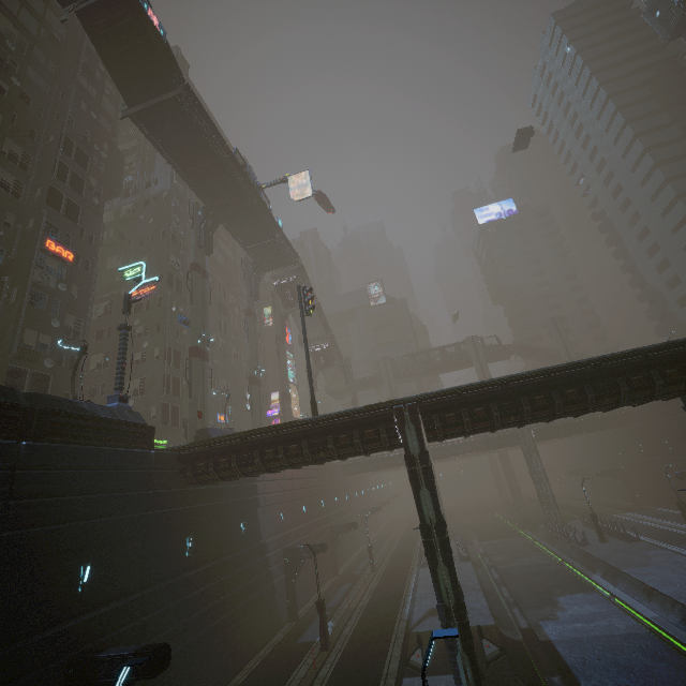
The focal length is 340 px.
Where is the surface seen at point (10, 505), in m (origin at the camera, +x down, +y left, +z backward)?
(5.27, 10.79, -11.12)

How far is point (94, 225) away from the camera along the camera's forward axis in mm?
31688

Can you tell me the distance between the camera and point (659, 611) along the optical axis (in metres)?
20.0

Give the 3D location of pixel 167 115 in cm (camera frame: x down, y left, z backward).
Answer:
(-1833, 1411, -2761)

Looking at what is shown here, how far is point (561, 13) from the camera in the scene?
62562 mm

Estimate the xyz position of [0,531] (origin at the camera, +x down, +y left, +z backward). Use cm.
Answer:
(596, 1084, -1086)

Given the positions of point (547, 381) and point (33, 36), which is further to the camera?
point (33, 36)

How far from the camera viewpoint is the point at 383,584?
31.4m

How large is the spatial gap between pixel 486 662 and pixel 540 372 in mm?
13799

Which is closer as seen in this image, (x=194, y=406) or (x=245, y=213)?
(x=194, y=406)

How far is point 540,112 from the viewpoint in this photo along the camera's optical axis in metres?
75.0

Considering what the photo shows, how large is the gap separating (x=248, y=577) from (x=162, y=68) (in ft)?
120

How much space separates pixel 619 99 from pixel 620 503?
62.0 metres

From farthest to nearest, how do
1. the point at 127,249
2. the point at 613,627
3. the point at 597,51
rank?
1. the point at 597,51
2. the point at 127,249
3. the point at 613,627

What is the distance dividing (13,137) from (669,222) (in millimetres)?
74889

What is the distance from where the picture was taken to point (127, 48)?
24.8 meters

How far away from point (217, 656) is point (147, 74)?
126 ft

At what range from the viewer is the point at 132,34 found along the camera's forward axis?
79.9ft

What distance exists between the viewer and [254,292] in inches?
1753

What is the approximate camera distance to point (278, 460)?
59.3ft

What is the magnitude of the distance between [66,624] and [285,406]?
118 ft

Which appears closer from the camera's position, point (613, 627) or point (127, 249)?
point (613, 627)

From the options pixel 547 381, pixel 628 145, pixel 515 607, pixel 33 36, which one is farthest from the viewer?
pixel 628 145
